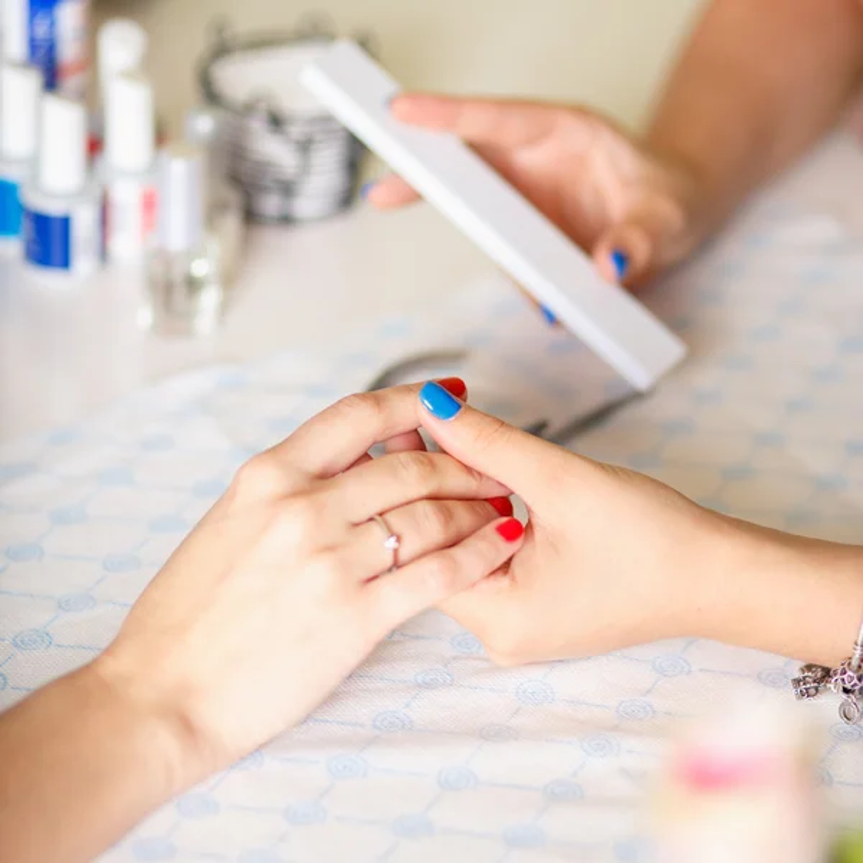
From where the camera is, is point [48, 351] the more distant one compared to the silver ring at [389, 541]? yep
Distance between the nail polish bottle at [128, 169] and the white bottle cap at [181, 197] please
I need it in m. 0.034 metres
Work out how far the wire basket at [278, 130] is from the camera's viewpoint. I need it in m. 0.826 metres
Are the camera and point [91, 626] separated by more than 0.3 metres? yep
dist the silver ring at [389, 541] to the wire basket at [278, 130] (m)? 0.284 metres
How far away from the viewer does the nail polish bottle at [128, 169] sit (m)? 0.797 metres
Let me know whether the white bottle cap at [181, 197] is farther from the camera than 0.4 metres. yep
